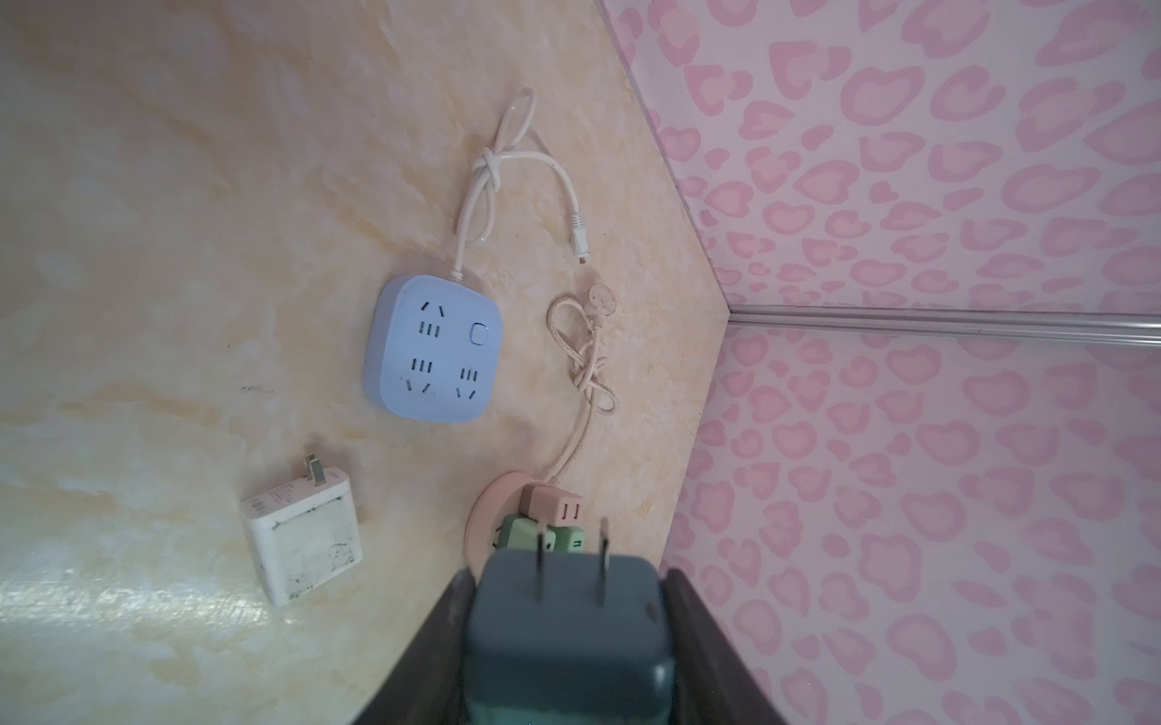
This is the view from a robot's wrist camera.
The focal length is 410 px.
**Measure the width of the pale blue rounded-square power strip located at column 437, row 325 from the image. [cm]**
approximately 9.9 cm

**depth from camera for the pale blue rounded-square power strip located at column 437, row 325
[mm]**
approximately 295 mm

